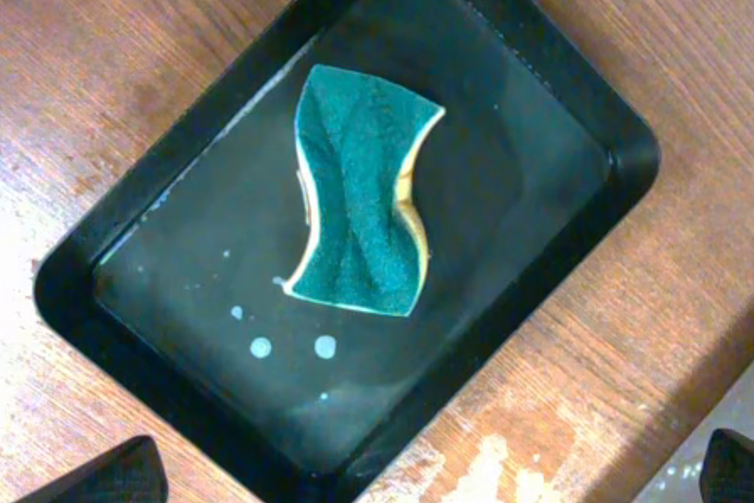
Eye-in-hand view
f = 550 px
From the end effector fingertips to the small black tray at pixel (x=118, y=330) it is twenty-five centimetres.
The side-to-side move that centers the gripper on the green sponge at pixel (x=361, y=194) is four centimetres to the left.
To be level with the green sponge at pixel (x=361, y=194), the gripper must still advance nineteen centimetres.
